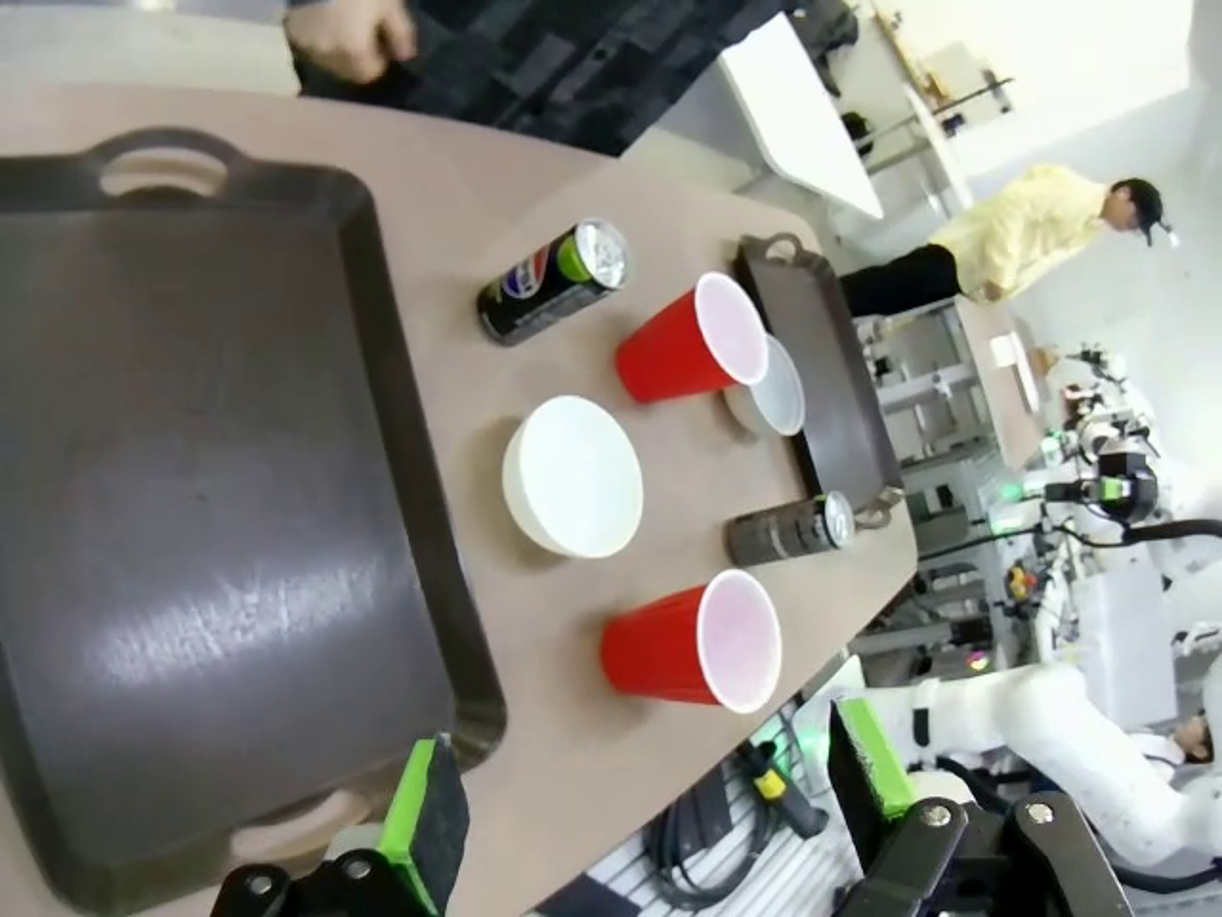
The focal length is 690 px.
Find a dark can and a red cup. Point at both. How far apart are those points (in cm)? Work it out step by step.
Dark can: at (579, 268), depth ≈ 42.3 cm
Red cup: at (701, 644), depth ≈ 42.1 cm
Difference across the image ≈ 24.8 cm
Depth difference = 42.3 - 42.1 = 0.2 cm
Total distance = sqrt(difference across the image^2 + depth difference^2) = sqrt(24.8^2 + 0.2^2) = 24.8 cm
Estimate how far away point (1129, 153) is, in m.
2.712
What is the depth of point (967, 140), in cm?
305.3
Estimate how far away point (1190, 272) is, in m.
2.993
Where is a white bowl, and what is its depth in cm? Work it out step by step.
Position in the image: (569, 472)
Edges: (572, 396), (572, 556)
Apparent size = 556 - 396 = 160 px
Real size ≈ 11.1 cm
Depth = focal length * real size / apparent size = 690 * 11.1 / 160 = 47.9 cm
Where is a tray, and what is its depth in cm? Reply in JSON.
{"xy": [239, 621], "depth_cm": 31.9}
